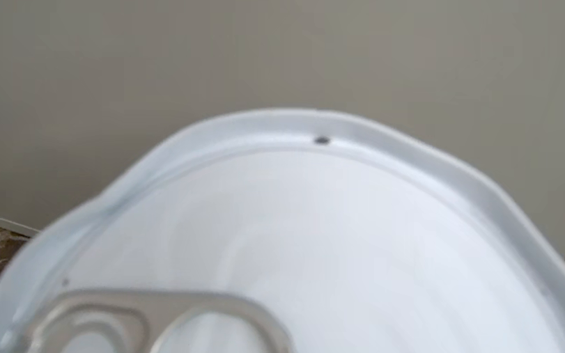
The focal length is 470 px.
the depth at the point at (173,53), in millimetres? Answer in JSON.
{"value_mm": 132}
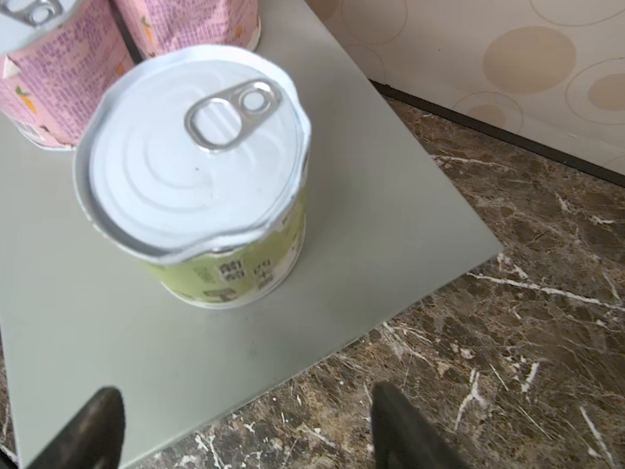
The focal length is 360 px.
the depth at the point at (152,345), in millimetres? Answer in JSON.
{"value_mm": 143}
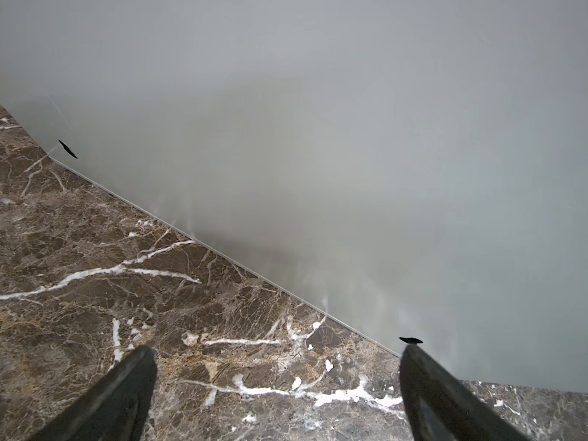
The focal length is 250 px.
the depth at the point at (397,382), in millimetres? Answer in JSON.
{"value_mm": 280}
